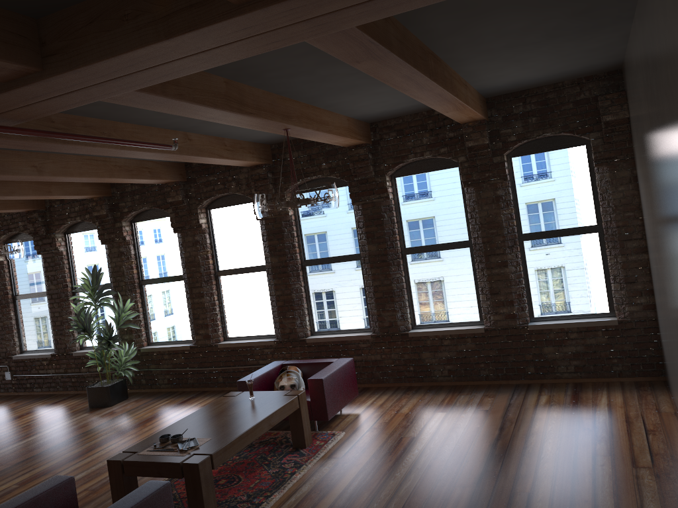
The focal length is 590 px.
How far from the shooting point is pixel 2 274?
1045cm

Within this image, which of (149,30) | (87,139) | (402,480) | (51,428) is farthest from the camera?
(51,428)

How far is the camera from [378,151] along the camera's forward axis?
293 inches

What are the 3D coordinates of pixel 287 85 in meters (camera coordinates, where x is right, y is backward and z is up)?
(-0.45, -5.02, 1.21)

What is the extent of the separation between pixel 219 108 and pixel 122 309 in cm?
548

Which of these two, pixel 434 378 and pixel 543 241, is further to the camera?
pixel 434 378

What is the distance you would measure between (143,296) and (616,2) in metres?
7.77

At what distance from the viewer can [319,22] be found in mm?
2744

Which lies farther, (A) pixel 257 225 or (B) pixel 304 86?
(A) pixel 257 225

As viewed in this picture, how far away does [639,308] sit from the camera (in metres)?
6.39

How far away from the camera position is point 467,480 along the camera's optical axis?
182 inches

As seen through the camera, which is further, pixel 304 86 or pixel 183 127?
pixel 183 127

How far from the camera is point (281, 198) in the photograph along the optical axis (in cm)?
522

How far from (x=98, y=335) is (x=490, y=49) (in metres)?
6.78

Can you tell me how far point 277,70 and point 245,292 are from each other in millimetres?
4680

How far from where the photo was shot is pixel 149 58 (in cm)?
292

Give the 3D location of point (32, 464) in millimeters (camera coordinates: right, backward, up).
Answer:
(-3396, -6491, -2634)

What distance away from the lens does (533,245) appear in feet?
22.8

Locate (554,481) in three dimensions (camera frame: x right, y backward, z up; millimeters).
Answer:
(1623, -4418, -1917)

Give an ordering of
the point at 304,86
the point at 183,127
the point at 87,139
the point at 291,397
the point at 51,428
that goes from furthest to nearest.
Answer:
the point at 51,428 → the point at 183,127 → the point at 291,397 → the point at 304,86 → the point at 87,139

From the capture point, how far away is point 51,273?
989 centimetres

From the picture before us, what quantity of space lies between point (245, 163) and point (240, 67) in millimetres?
3367

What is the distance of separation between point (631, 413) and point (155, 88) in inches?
200
